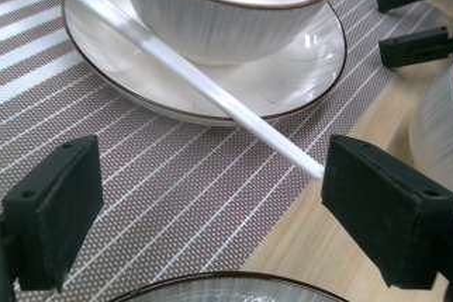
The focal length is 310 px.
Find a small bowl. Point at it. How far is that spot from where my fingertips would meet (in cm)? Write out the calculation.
Where the fingertips would meet: at (209, 153), depth ≈ 11.4 cm
Small bowl: at (227, 18), depth ≈ 13.3 cm
Ahead = object depth - fingertip depth = 13.3 - 11.4 = 1.9 cm
Right of the fingertips ≈ 1.0 cm
Down from the fingertips ≈ -5.8 cm
Distance = sqrt(ahead^2 + right^2 + down^2) = sqrt(1.9^2 + 1.0^2 + (-5.8)^2) = 6.2 cm
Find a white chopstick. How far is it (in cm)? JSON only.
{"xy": [116, 18], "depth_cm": 15.4}
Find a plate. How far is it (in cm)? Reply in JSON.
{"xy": [221, 285], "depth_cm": 10.2}
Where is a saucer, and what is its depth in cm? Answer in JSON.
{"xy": [279, 83], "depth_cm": 19.7}
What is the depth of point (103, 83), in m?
0.19
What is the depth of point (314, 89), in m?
0.18
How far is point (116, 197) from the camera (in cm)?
15.3
